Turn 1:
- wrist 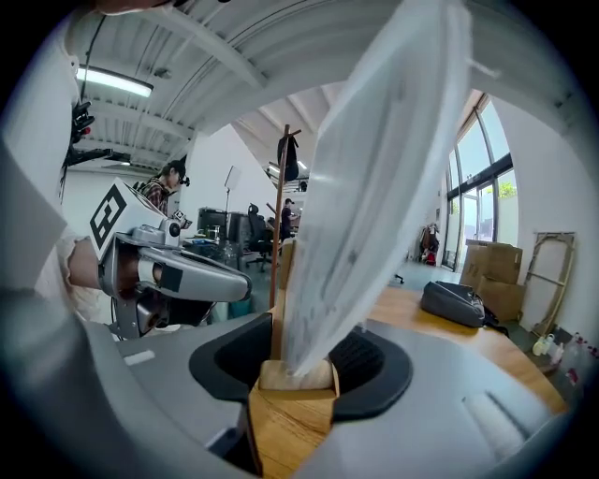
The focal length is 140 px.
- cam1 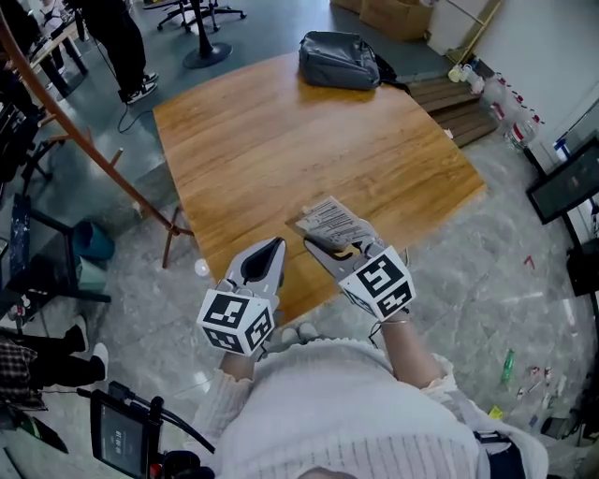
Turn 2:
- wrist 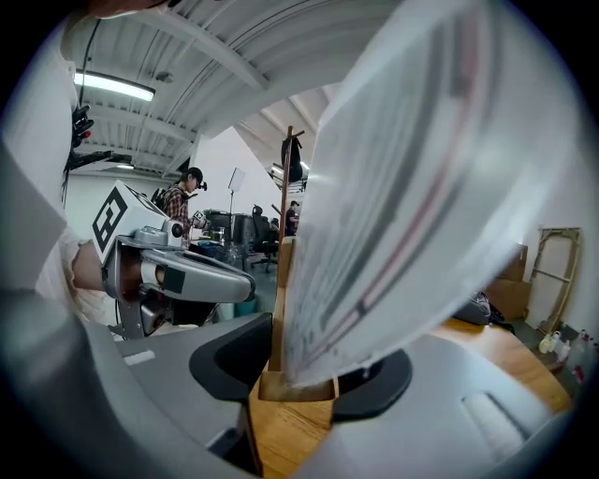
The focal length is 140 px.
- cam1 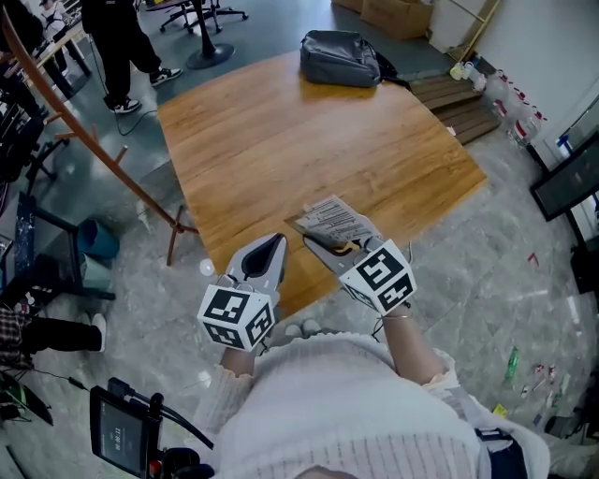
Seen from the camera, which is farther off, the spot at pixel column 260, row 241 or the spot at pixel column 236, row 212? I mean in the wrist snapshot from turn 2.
The spot at pixel column 236, row 212.

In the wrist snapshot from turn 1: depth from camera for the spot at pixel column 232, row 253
About 1.40 m.

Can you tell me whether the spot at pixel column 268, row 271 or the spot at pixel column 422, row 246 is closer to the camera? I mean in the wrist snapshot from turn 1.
The spot at pixel column 268, row 271.

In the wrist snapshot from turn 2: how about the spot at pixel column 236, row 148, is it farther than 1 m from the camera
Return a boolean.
True

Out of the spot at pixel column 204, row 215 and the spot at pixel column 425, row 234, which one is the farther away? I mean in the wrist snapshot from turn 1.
The spot at pixel column 425, row 234.

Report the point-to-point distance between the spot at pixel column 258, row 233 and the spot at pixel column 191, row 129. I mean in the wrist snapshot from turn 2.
About 2.54 m.

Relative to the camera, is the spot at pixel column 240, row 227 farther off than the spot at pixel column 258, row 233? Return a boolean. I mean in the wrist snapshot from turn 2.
True

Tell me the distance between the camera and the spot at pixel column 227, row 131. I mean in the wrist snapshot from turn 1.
About 2.50 m.

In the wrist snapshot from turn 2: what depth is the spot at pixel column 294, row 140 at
About 0.80 m.

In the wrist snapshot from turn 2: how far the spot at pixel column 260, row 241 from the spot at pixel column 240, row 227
About 1.07 m.

